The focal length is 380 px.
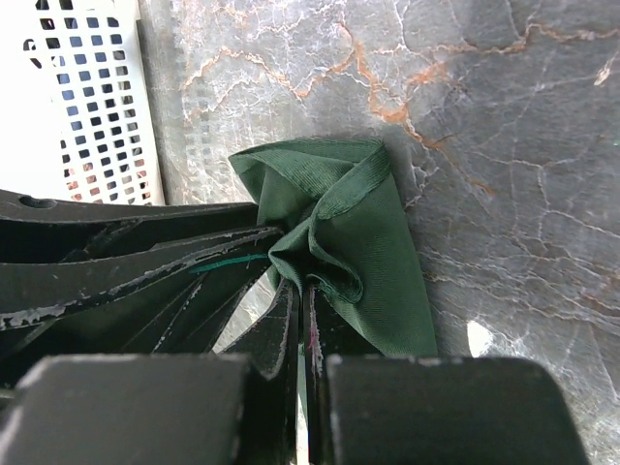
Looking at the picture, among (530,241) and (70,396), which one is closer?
(70,396)

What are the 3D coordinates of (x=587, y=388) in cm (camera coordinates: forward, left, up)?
(9.6, -7.1, -4.0)

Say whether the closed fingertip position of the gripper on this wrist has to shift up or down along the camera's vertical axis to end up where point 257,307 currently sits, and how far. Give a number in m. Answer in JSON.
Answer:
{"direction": "down", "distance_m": 0.030}

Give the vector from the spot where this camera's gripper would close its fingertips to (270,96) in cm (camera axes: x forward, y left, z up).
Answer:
(2.2, 1.5, 8.3)

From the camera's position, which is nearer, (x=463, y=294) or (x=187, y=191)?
(x=463, y=294)

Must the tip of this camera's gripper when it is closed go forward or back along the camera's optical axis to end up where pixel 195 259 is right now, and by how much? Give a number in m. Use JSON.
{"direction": "back", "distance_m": 0.027}

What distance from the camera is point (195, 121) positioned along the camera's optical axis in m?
0.25

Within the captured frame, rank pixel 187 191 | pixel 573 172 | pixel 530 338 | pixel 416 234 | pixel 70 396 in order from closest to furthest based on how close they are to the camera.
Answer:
pixel 70 396, pixel 573 172, pixel 530 338, pixel 416 234, pixel 187 191

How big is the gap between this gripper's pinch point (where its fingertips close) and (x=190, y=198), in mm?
190

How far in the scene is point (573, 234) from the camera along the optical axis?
0.09 metres

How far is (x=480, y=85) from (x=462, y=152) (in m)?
0.02

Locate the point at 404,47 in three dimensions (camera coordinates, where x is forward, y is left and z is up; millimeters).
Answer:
(108, -28, 53)

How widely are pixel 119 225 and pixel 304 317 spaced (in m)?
0.07

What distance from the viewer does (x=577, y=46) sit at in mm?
76

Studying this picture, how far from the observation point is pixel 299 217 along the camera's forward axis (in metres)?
0.14

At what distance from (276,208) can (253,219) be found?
0.88 inches

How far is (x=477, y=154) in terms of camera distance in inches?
3.97

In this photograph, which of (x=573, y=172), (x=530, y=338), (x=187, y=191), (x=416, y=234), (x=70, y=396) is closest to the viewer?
(x=70, y=396)

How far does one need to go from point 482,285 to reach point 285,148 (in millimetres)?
83

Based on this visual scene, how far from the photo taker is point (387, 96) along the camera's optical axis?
0.12 meters

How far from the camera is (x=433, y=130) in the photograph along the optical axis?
10.9cm

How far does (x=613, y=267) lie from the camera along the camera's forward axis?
83 millimetres

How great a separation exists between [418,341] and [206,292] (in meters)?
0.07

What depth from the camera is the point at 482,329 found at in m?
0.12

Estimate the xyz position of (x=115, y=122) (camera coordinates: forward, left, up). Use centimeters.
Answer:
(28.6, 14.6, 8.4)

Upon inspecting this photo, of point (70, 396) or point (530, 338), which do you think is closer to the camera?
point (70, 396)

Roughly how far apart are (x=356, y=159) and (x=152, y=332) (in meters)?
0.09
